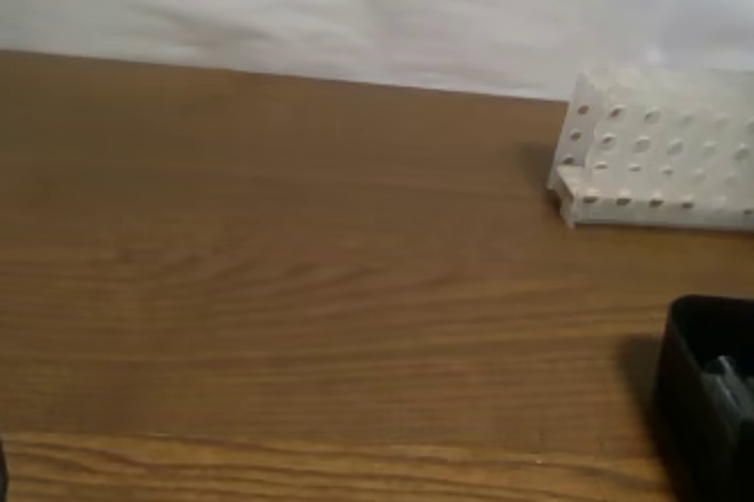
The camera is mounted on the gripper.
[request] Is the gripper going to be short of the rack at (x=711, y=151) even after moving 20 inches in the direction it points? Return JSON.
[reply] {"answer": false}
[request] How far does the rack at (x=711, y=151) sit to either side of the jaws, in inches? A rough figure will do. Return JSON. Count right as positive.
[reply] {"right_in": 8}
